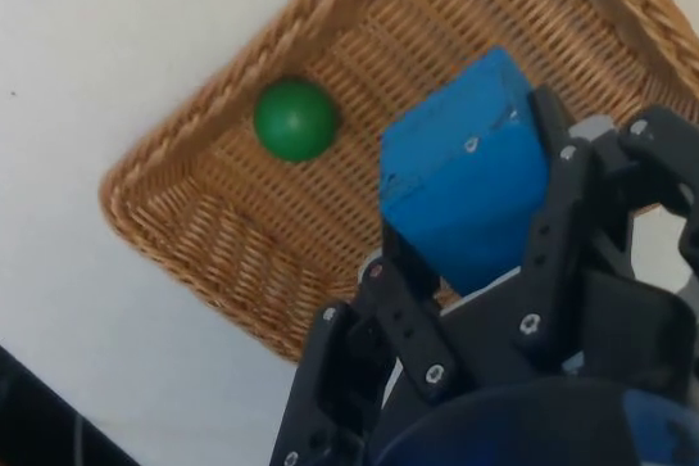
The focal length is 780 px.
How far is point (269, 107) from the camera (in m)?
0.395
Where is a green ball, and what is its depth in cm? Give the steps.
Position in the image: (295, 114)
Endpoints: (296, 78), (296, 162)
Size in the image = 162 - 78 = 84 px
Physical size ~ 4.2 cm
Depth = focal length * physical size / size in the image = 780 * 4.2 / 84 = 39.0 cm
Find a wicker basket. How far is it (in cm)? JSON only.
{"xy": [266, 236], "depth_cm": 49.3}
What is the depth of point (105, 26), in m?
0.423
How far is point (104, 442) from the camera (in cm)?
74.6
